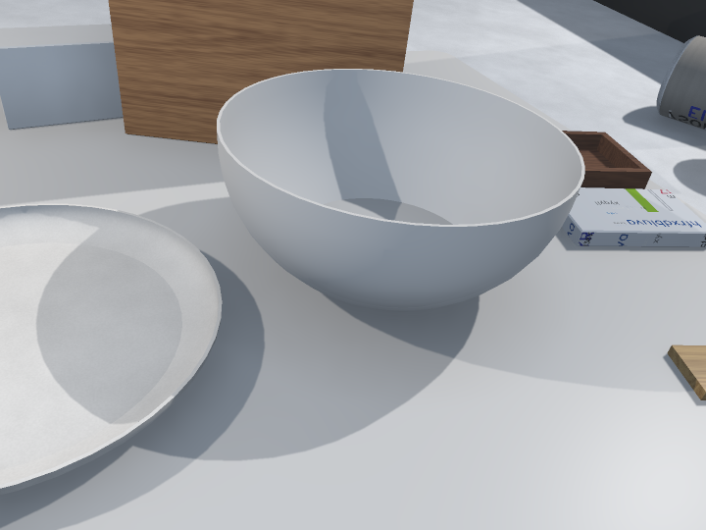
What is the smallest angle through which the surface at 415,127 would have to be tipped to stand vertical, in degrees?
20°
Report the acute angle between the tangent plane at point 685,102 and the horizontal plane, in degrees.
73°
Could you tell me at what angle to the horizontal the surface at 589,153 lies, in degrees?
2°
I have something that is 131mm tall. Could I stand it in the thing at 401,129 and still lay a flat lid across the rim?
nope
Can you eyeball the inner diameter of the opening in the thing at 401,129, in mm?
154mm
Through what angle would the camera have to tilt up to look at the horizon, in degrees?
36°
